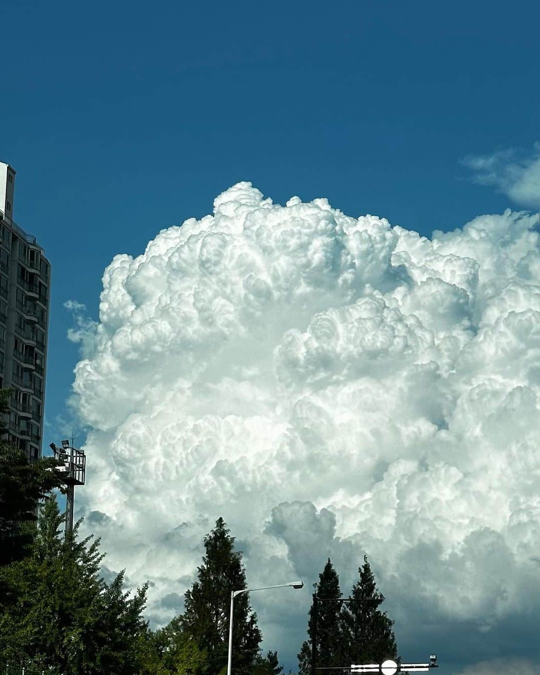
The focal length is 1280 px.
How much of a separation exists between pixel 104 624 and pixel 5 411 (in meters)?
13.3

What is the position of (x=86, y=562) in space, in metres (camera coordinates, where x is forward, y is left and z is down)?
(72.74, 10.40, 12.79)

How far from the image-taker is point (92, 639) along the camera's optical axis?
6905cm

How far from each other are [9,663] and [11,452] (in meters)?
12.1

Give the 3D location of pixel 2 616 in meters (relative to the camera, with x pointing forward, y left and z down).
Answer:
(66.12, 13.83, 14.39)

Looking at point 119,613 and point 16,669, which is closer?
point 16,669

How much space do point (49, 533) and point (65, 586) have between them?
4.22 m

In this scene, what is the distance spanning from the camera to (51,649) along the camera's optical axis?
6849 centimetres

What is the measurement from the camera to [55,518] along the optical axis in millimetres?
72682

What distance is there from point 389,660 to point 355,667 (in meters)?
5.03

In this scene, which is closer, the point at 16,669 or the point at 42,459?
the point at 16,669

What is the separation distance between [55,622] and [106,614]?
2.83 meters

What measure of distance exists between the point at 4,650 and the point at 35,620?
15.6ft

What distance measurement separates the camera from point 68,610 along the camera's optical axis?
2709 inches

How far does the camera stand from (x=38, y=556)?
71.9m

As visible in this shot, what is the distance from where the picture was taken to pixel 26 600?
6824 centimetres

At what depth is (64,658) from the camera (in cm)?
6811

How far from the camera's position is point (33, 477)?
231 feet

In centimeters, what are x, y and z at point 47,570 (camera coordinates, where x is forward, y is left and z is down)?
(6980, 1212, 1269)

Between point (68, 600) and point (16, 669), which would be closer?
point (16, 669)

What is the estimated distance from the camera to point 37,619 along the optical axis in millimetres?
68240
